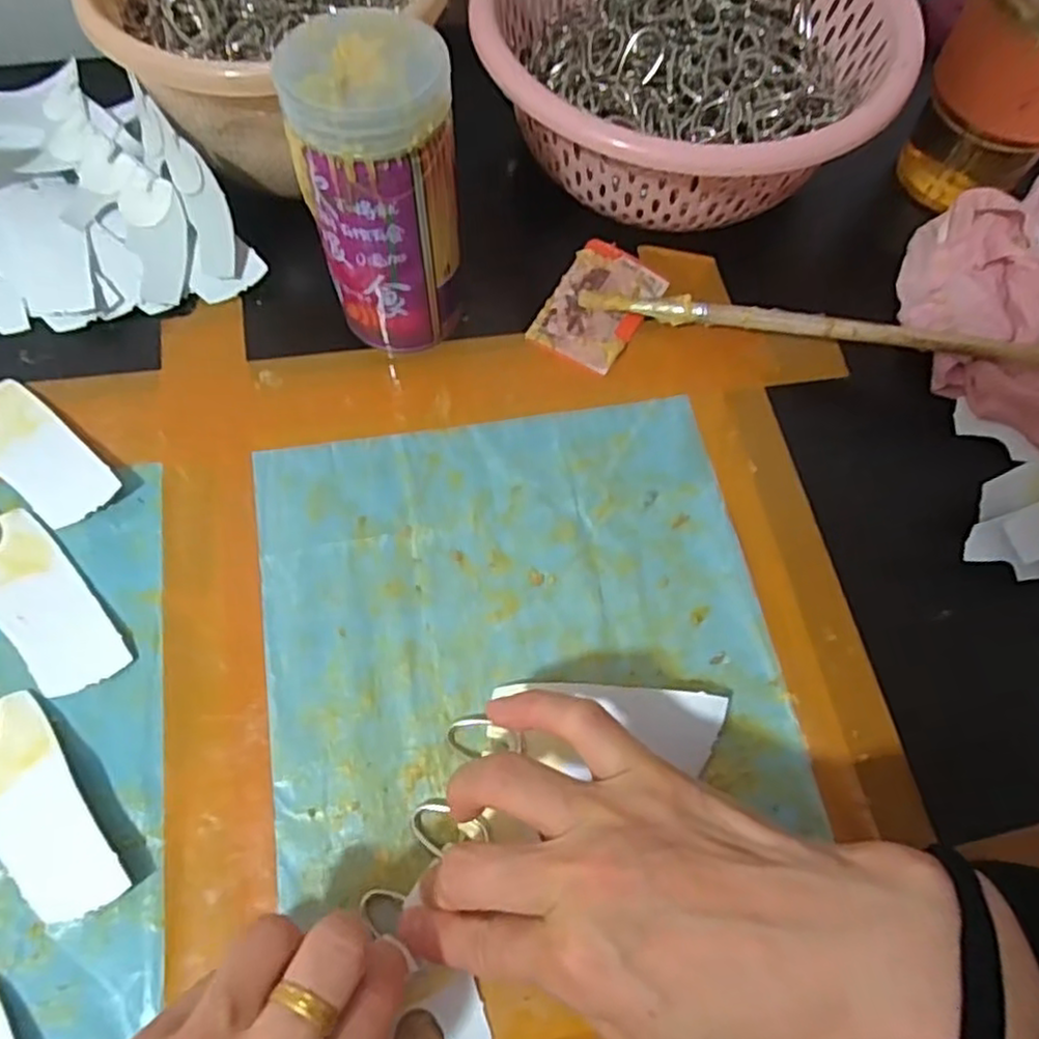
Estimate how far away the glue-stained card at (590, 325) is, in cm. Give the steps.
Endpoints: (632, 255), (567, 358)
Actual size ≈ 6.7 cm
Apparent size = √((632 − 567)² + (358 − 255)²) = 122 px
Focal length ≈ 710 px
Distance = focal length × actual size ÷ apparent size = 710 × 6.7 ÷ 122 = 39.0 cm
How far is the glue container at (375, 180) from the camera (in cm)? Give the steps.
Endpoints: (347, 8), (426, 346)
Actual size ≈ 16.0 cm
Apparent size = √((426 − 347)² + (346 − 8)²) = 347 px
Distance = focal length × actual size ÷ apparent size = 710 × 16.0 ÷ 347 = 32.7 cm
